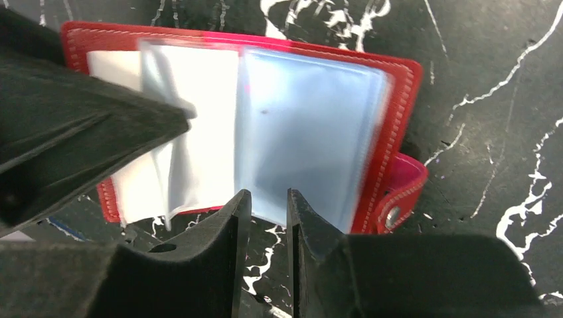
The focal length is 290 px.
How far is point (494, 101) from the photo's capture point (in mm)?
114

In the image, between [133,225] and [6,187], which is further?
[133,225]

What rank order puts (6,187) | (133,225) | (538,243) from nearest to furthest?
(6,187) < (538,243) < (133,225)

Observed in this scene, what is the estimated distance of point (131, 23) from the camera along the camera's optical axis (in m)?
0.163

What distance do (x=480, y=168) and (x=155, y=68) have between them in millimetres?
149

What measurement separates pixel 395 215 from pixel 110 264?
0.121m

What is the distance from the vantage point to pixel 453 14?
0.107 m

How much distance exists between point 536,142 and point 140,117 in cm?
16.1

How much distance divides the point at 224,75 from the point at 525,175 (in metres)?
0.138

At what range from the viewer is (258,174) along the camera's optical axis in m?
0.155

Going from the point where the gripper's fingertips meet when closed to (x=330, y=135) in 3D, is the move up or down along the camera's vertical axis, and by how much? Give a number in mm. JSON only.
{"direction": "up", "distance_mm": 30}

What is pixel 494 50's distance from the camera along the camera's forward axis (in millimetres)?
107

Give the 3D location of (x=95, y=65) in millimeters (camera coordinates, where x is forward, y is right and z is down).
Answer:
(116, -76, -39)

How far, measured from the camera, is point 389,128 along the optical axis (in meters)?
0.125

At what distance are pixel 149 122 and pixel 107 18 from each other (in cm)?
9.6

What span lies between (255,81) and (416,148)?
0.081 m

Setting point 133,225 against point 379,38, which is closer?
point 379,38

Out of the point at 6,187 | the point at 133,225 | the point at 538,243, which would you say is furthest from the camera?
the point at 133,225

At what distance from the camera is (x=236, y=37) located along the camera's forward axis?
0.407 ft

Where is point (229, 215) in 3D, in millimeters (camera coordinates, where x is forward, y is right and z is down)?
(104, -19, 19)

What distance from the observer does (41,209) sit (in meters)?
0.108

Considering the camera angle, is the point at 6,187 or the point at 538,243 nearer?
the point at 6,187

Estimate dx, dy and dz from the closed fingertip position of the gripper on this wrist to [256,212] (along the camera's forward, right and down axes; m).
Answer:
(0.022, -0.007, 0.013)

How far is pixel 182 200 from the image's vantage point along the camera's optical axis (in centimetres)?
15.1

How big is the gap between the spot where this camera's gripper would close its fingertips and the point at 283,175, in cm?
1.4

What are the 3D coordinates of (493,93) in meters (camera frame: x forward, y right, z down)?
(0.113, 0.084, -0.027)

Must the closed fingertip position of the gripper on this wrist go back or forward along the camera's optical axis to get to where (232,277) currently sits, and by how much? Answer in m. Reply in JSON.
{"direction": "back", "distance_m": 0.050}
